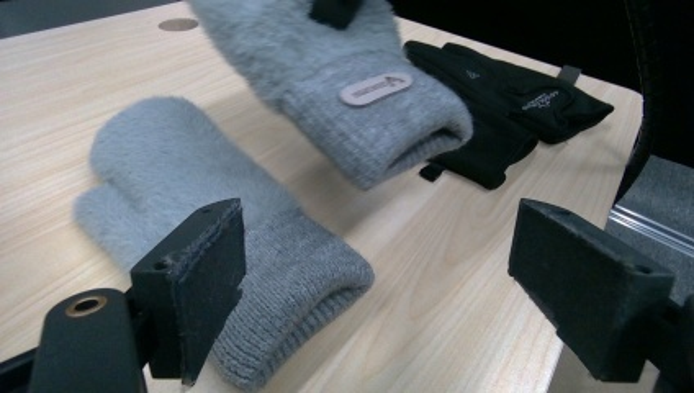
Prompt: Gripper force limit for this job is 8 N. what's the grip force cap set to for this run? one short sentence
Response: The grip force is capped at 8 N.

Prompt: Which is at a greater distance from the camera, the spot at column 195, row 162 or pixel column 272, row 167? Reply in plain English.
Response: Of the spot at column 195, row 162 and pixel column 272, row 167, the one with the larger depth is pixel column 272, row 167.

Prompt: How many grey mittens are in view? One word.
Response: Two

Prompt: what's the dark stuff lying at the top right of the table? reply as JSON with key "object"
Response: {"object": "black gloves"}

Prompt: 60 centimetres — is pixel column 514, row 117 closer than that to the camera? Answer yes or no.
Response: Yes

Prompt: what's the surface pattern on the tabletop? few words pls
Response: light wood grain

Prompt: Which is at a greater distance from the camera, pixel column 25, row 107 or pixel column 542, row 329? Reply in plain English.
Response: For pixel column 25, row 107 versus pixel column 542, row 329, the deeper object is pixel column 25, row 107.

